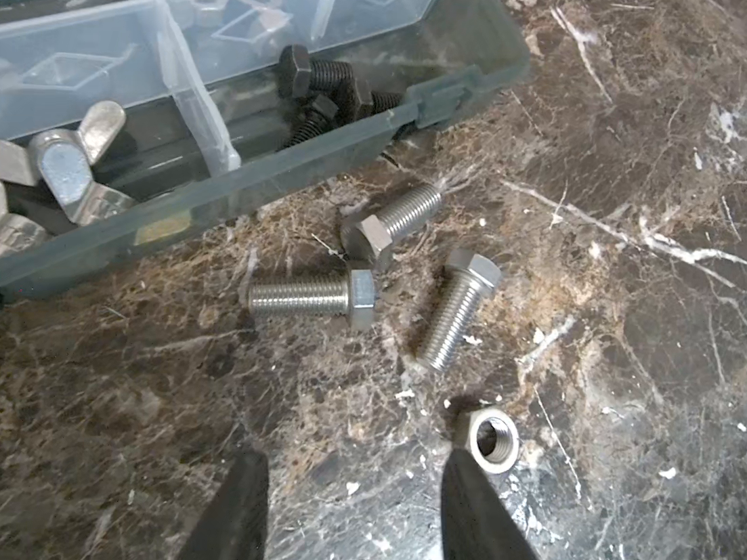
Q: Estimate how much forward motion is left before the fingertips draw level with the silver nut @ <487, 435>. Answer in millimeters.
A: 76 millimeters
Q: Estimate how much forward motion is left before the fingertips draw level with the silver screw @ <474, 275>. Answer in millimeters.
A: 104 millimeters
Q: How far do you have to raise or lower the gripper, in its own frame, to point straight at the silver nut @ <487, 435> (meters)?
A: 0.082 meters down
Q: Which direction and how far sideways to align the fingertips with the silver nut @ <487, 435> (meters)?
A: 0.059 meters to the right
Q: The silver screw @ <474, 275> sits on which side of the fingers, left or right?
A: right
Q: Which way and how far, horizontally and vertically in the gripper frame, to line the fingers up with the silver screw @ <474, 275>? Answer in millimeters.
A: 52 millimeters to the right; 22 millimeters down
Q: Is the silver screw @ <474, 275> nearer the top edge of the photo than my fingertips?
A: yes
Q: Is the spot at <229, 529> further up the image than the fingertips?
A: no
